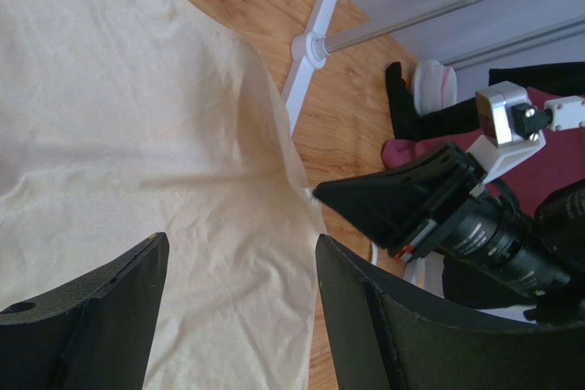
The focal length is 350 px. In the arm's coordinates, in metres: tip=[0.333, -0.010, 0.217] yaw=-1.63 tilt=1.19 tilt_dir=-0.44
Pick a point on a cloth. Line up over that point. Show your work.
Cloth: pixel (90, 128)
Going straight down, the gripper lands at: (78, 247)
Gap right in the picture: about 0.000 m
Gap up in the picture: about 0.107 m
Picture right, in the arm's axes = (cos(yaw), sin(yaw)) = (cos(-1.63), sin(-1.63)) = (-0.059, -0.998)
Picture up, in the arm's axes = (-sin(yaw), cos(yaw)) = (0.998, -0.059)
Move = gap right * picture right + gap up * picture up = 0.000 * (-0.059, -0.998) + 0.107 * (0.998, -0.059) = (0.107, -0.006) m
Target = tip + move = (0.333, -0.010) + (0.107, -0.006) = (0.440, -0.016) m
Length of the move = sqrt(0.107^2 + (-0.006)^2) = 0.107 m
Lined up before the move (within 0.02 m)? 0.107 >= 0.02, so no
